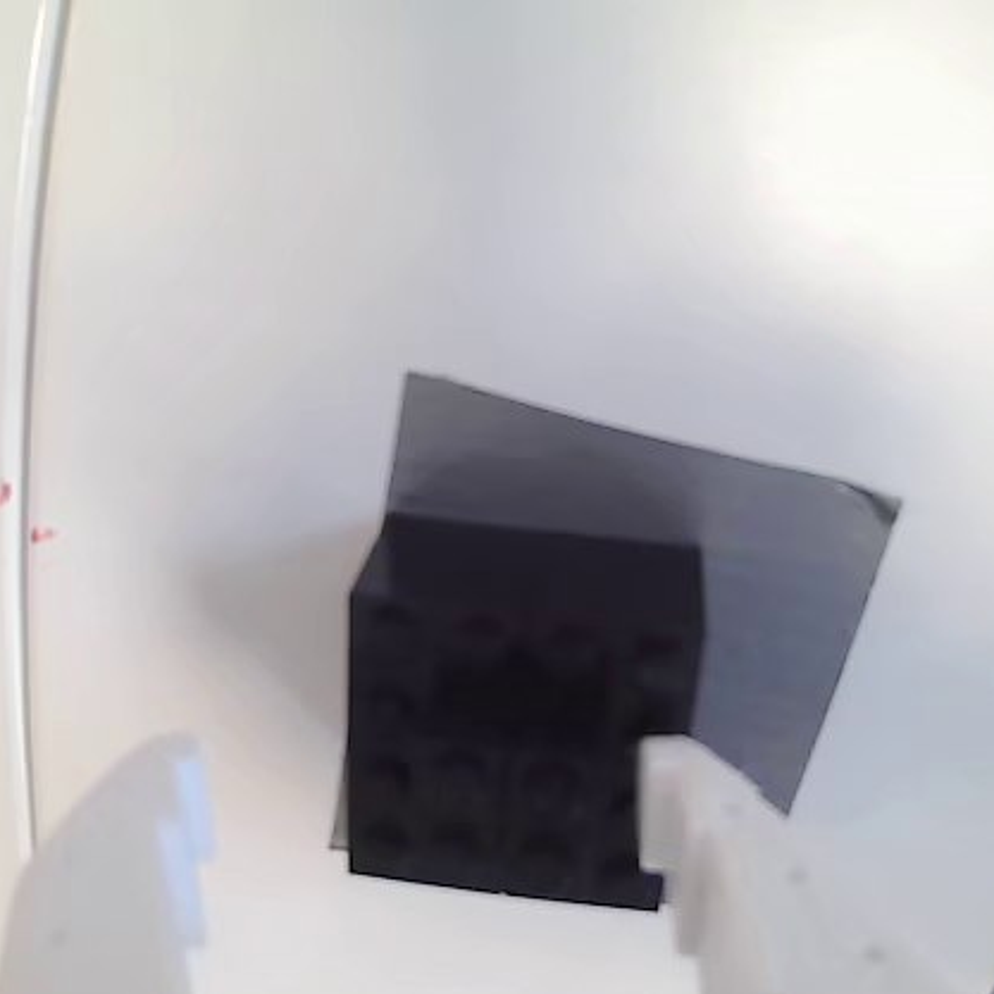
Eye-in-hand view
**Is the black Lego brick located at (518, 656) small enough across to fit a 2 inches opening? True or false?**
True.

